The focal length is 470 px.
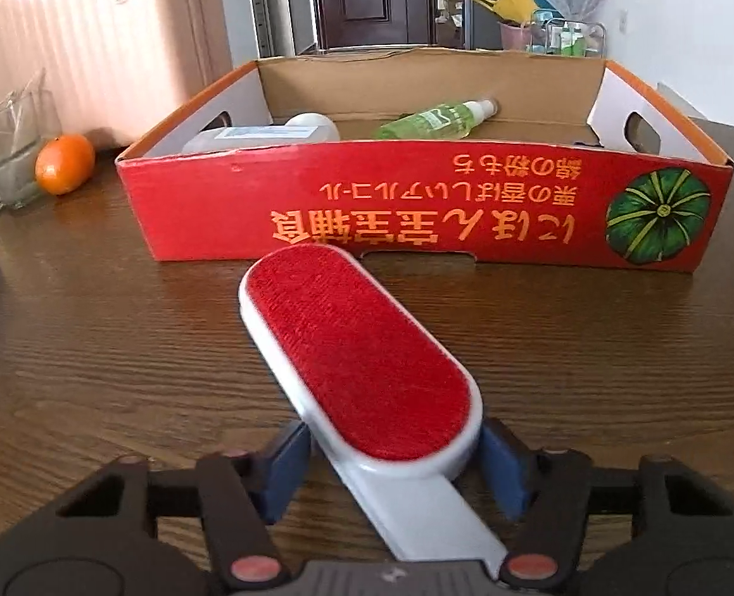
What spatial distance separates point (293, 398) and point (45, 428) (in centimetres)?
13.6

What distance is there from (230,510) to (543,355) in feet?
0.50

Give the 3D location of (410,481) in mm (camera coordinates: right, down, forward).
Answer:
(11, 49, 120)

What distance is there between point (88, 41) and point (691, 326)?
0.53 meters

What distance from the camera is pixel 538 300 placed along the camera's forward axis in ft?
0.72

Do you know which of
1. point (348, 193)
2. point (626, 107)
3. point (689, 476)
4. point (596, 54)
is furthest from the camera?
point (596, 54)

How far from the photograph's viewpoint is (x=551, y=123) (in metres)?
0.39

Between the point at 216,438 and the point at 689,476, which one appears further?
the point at 216,438

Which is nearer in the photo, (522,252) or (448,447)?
(448,447)

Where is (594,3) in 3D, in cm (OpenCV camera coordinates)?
(95.2, -128.9, 158.1)

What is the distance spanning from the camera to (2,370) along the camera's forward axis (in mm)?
214

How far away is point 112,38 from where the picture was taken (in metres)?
0.35

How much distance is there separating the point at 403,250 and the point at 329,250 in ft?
0.19

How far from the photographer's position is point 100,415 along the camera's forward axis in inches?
7.35

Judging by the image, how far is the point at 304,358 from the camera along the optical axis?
0.16 meters

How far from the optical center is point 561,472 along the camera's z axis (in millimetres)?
87

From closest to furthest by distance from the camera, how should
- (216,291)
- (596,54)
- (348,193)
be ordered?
(348,193) < (216,291) < (596,54)

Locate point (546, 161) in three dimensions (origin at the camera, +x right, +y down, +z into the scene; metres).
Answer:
(0.079, -0.061, 0.194)

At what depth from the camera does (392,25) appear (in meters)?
4.00

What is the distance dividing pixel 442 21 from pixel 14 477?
436.5 cm

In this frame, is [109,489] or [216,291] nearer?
[109,489]

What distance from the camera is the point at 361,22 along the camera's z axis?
4.02m

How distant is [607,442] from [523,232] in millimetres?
111
